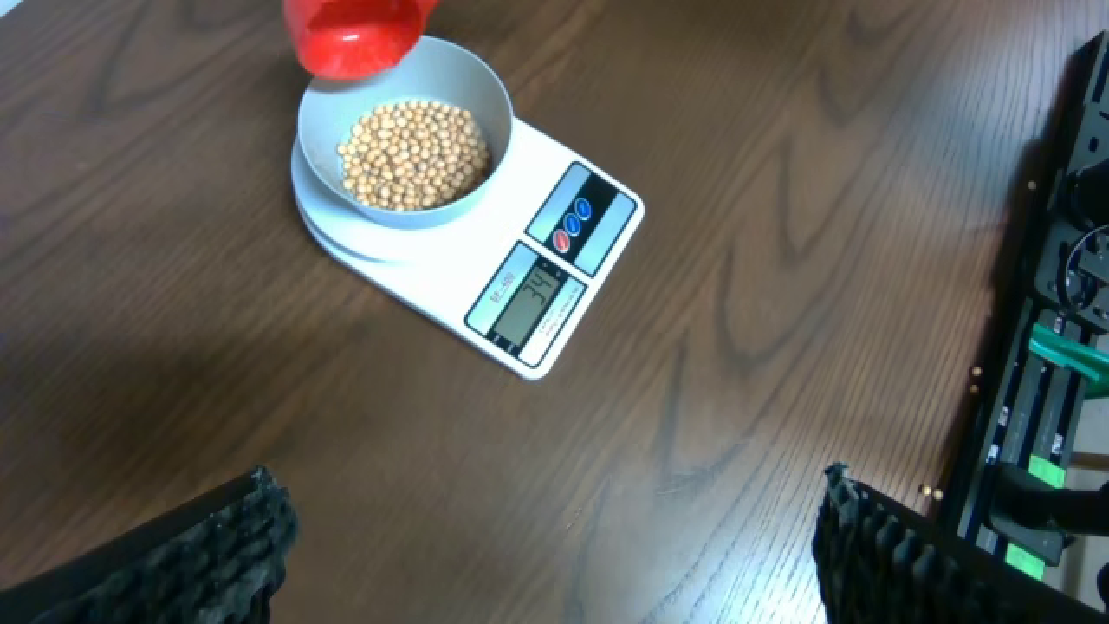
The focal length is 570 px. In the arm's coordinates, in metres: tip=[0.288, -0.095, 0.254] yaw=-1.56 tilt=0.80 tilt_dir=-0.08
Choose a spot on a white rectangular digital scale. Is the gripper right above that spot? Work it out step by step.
White rectangular digital scale: at (498, 274)
Spot straight below the gripper: (514, 511)
Offset right in the image ~ -0.016 m
Offset up in the image ~ 0.143 m
Image right, in the arm's axes = (cos(yaw), sin(yaw)) = (cos(-1.56), sin(-1.56)) = (0.011, -1.000)
Image up, in the arm's axes = (-sin(yaw), cos(yaw)) = (1.000, 0.011)
Move = offset right * image right + offset up * image up = -0.016 * (0.011, -1.000) + 0.143 * (1.000, 0.011) = (0.143, 0.018) m
Target = tip + move = (0.288, -0.095) + (0.143, 0.018) = (0.431, -0.077) m
Length of the move = sqrt(0.143**2 + 0.018**2) = 0.144 m
Lined up (within 0.02 m)? 0.144 >= 0.02, so no
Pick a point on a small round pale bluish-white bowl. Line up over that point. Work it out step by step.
Small round pale bluish-white bowl: at (441, 71)
Spot straight below the gripper: (514, 511)
Offset right in the image ~ -0.057 m
Offset up in the image ~ 0.259 m
Image right, in the arm's axes = (cos(yaw), sin(yaw)) = (cos(-1.56), sin(-1.56)) = (0.011, -1.000)
Image up, in the arm's axes = (-sin(yaw), cos(yaw)) = (1.000, 0.011)
Move = offset right * image right + offset up * image up = -0.057 * (0.011, -1.000) + 0.259 * (1.000, 0.011) = (0.258, 0.060) m
Target = tip + move = (0.288, -0.095) + (0.258, 0.060) = (0.546, -0.035) m
Length of the move = sqrt(0.258**2 + 0.060**2) = 0.265 m
Lined up to begin with (within 0.02 m)? 0.265 >= 0.02, so no
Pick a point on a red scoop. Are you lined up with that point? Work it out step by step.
Red scoop: at (356, 35)
Spot straight below the gripper: (514, 511)
Offset right in the image ~ -0.091 m
Offset up in the image ~ 0.223 m
Image right, in the arm's axes = (cos(yaw), sin(yaw)) = (cos(-1.56), sin(-1.56)) = (0.011, -1.000)
Image up, in the arm's axes = (-sin(yaw), cos(yaw)) = (1.000, 0.011)
Move = offset right * image right + offset up * image up = -0.091 * (0.011, -1.000) + 0.223 * (1.000, 0.011) = (0.222, 0.093) m
Target = tip + move = (0.288, -0.095) + (0.222, 0.093) = (0.510, -0.002) m
Length of the move = sqrt(0.222**2 + 0.093**2) = 0.241 m
Lined up (within 0.02 m)? 0.241 >= 0.02, so no
